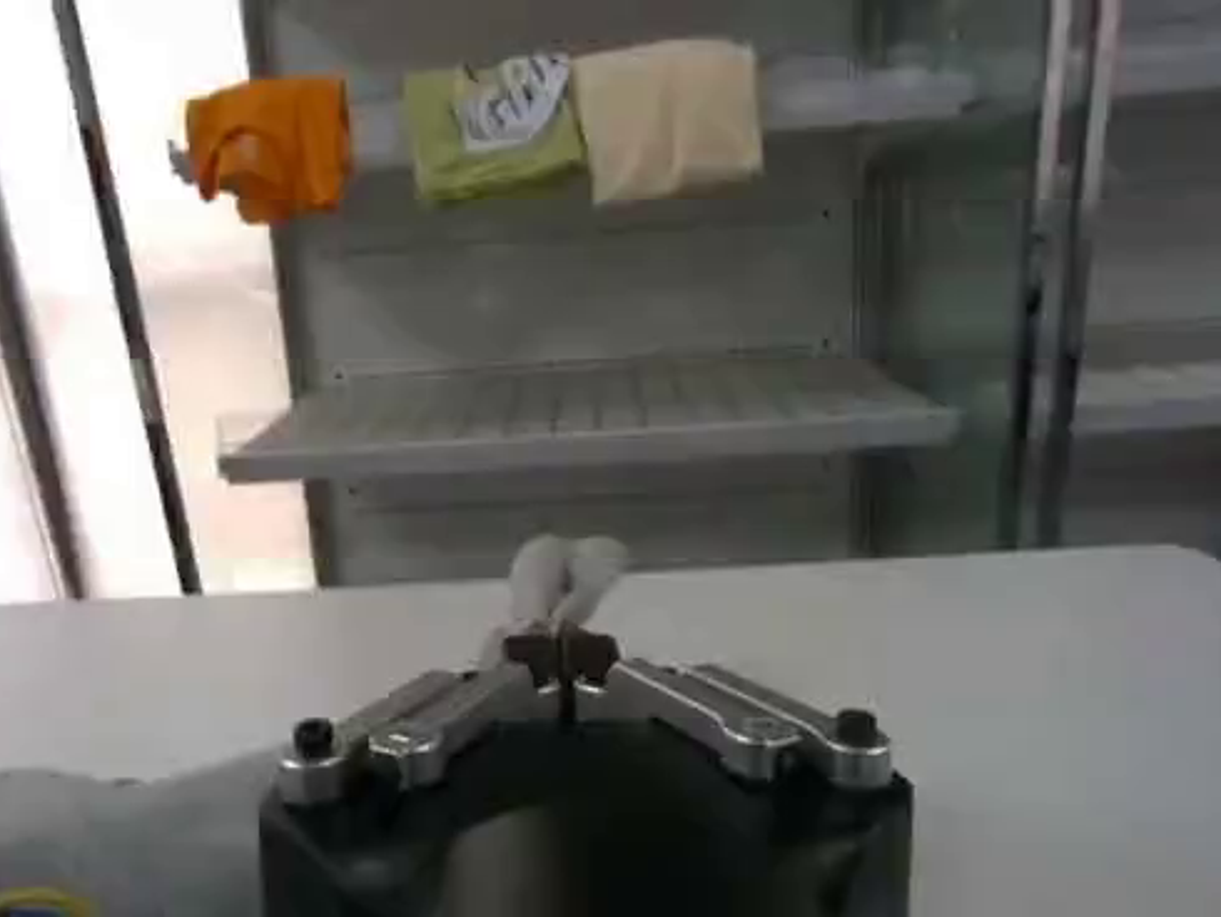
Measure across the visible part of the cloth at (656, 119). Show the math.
Real size ≈ 18.6 cm
Edges: (584, 132), (756, 103)
Size in pixels = √((756 − 584)² + (132 − 103)²) = 174 px
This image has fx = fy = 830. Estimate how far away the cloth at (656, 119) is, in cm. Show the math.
Distance = focal length × real size ÷ size in pixels = 830 × 18.6 ÷ 174 = 88.7 cm
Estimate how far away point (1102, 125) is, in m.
0.762
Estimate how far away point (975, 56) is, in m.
0.884
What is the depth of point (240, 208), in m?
0.952
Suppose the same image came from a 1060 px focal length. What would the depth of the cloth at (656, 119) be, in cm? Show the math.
Distance = focal length × real size ÷ size in pixels = 1060 × 18.6 ÷ 174 = 113.3 cm
